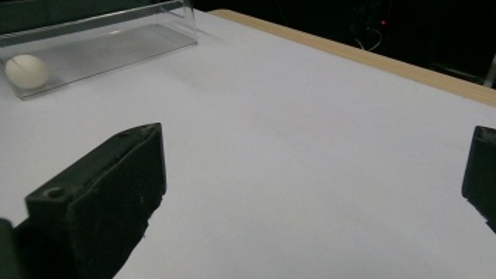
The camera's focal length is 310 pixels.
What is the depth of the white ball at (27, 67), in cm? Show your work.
True size ≈ 3.9 cm
Endpoints: (27, 55), (27, 88)
Size in pixels = 88 − 55 = 33 px
Distance from the camera = focal length × true size / size in pixels = 310 × 3.9 / 33 = 36.6 cm
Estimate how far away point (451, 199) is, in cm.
24.0
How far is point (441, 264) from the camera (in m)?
0.20
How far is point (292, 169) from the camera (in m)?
0.27
